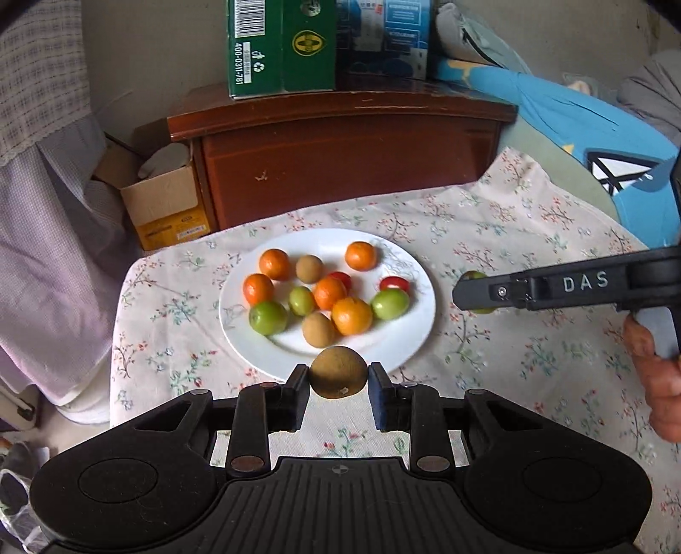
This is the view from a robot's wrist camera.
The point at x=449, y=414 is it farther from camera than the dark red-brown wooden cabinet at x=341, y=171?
No
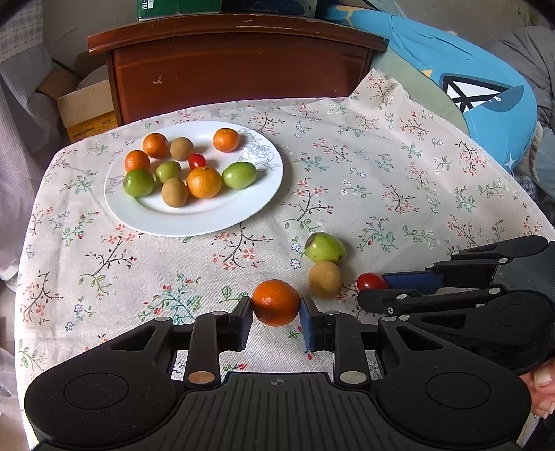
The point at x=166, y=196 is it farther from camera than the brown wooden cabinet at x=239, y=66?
No
